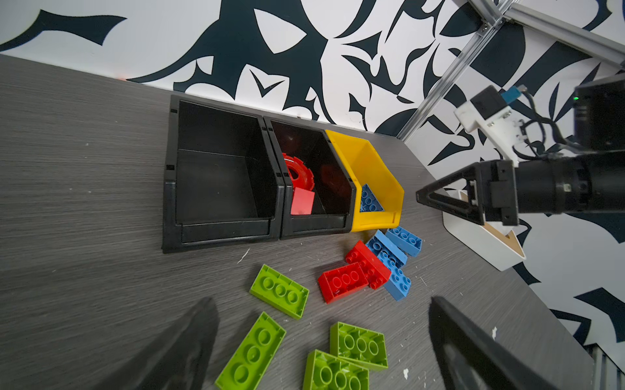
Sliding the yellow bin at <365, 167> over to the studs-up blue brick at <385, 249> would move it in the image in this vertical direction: down.
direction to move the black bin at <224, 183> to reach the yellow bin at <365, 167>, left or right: right
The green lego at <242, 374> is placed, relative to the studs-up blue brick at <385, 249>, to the left in this shot.
